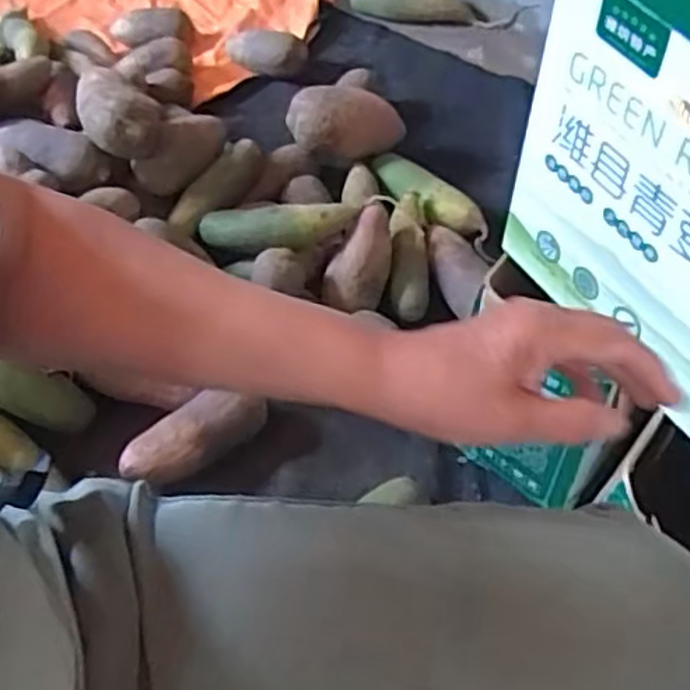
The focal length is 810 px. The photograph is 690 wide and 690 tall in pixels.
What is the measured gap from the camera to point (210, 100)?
1250 mm

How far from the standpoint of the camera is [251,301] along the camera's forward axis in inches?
15.26

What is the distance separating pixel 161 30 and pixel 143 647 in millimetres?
1065

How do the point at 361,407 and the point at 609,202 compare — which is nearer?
the point at 361,407

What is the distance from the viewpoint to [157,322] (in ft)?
1.251

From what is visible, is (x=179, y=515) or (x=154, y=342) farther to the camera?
(x=179, y=515)

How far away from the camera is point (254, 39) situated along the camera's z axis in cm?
122.1

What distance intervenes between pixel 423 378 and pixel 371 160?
777 millimetres

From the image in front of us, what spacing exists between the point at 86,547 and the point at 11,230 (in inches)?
6.37

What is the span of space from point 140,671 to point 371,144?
796 millimetres

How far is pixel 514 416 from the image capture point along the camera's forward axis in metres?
0.357

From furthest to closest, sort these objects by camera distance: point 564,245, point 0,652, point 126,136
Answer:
point 126,136 > point 564,245 > point 0,652

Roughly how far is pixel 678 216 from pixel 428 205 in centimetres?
54.3

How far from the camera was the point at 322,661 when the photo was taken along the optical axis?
0.382m

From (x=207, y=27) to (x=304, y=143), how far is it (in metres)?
0.410

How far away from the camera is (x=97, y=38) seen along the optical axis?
1.227 meters

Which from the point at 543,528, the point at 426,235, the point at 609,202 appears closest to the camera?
the point at 543,528

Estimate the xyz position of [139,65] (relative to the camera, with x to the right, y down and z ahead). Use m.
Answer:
(-0.302, -0.411, 1.179)

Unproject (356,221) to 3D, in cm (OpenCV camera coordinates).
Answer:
(1.3, -14.4, 94.1)

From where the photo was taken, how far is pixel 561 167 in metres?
0.584

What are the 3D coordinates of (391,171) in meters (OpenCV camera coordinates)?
(0.062, -0.232, 1.076)

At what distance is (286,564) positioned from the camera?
405 millimetres
